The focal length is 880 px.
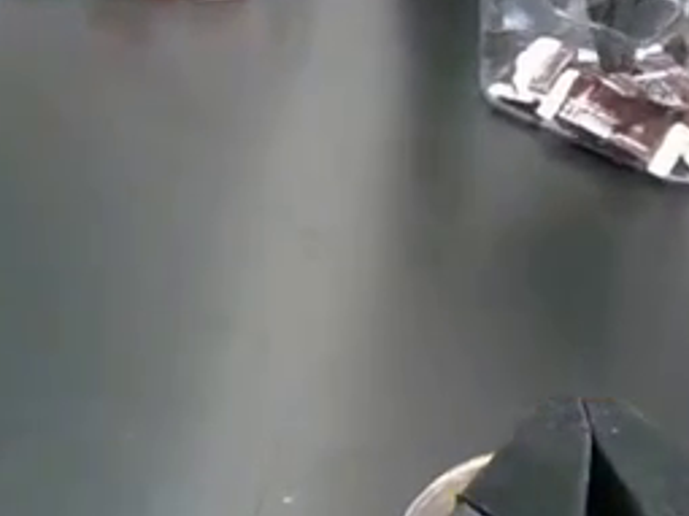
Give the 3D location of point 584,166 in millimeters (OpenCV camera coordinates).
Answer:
(125, -48, 442)

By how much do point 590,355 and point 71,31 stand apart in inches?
13.97

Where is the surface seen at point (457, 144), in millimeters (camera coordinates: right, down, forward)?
(60, -59, 454)

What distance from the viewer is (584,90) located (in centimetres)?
45.1

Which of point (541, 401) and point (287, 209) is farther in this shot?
point (287, 209)

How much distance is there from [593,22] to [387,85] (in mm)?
121

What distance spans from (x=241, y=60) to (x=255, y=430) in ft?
0.87

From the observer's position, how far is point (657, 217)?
40.9 cm

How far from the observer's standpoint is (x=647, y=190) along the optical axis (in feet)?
1.40

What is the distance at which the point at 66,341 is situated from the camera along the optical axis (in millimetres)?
346

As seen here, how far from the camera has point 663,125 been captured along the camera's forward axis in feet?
1.44

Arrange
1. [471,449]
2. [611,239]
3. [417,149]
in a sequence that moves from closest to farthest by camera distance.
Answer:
1. [471,449]
2. [611,239]
3. [417,149]

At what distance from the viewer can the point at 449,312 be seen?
14.05 inches

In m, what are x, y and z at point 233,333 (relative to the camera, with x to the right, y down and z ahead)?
(-0.041, 0.029, 0.349)

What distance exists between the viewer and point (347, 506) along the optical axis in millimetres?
288

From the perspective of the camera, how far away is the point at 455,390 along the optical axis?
326 millimetres

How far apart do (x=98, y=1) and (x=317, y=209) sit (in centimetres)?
24.2

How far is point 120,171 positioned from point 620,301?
23.5 cm

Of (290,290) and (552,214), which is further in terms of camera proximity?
(552,214)

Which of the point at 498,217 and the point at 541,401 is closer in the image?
the point at 541,401

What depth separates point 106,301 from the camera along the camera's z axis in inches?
14.27

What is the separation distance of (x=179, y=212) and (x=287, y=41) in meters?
0.17

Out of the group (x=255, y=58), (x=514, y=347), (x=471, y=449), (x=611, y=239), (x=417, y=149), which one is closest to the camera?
(x=471, y=449)
